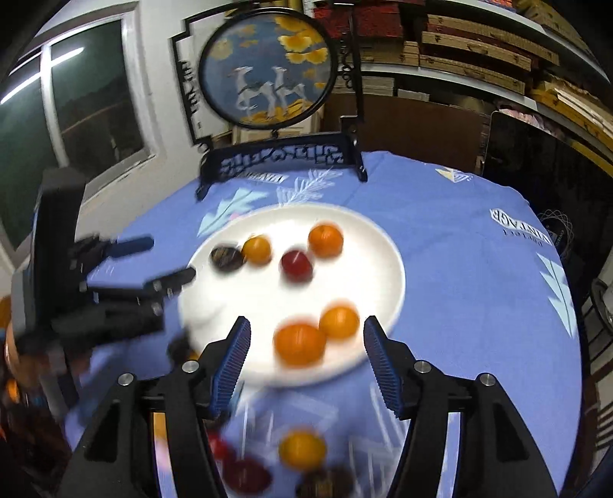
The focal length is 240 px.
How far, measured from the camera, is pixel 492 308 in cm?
21.5

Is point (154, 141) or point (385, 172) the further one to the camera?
point (154, 141)

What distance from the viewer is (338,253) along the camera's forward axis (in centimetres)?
30.3

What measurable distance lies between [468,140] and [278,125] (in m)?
0.905

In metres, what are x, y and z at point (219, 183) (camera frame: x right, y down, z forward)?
(-0.221, -0.194, 0.541)

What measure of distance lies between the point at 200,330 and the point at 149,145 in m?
1.418

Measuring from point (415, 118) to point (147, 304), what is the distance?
1192 mm

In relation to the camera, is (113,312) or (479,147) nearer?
(113,312)

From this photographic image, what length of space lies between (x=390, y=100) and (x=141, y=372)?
1.273 meters

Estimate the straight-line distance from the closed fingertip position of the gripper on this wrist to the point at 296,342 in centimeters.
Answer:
5.6

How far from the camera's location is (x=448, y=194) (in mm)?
412

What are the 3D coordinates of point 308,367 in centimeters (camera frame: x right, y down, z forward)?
(0.0, 8.7, 18.0)

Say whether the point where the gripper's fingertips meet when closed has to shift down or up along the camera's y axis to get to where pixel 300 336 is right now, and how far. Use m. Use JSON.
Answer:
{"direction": "down", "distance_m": 0.023}

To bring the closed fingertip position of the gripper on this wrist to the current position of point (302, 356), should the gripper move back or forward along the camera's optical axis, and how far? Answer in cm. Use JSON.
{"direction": "forward", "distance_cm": 4.6}

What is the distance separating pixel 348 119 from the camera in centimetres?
44.8

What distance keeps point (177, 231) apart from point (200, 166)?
0.178 metres

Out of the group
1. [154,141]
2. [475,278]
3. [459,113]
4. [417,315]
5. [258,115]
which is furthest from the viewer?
[154,141]

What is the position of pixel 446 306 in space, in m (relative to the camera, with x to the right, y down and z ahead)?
(0.158, 0.052, 0.232)

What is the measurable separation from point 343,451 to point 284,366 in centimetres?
9.3

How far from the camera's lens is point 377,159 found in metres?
0.556

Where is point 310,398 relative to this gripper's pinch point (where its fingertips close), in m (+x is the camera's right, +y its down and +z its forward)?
(0.001, 0.084, 0.053)

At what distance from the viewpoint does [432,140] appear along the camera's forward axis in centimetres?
89.4

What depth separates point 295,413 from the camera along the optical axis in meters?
0.173

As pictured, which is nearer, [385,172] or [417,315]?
[417,315]

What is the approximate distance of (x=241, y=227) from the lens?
13.03 inches

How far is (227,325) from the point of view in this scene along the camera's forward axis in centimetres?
23.8

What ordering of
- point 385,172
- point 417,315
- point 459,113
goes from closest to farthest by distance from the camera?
point 417,315
point 385,172
point 459,113
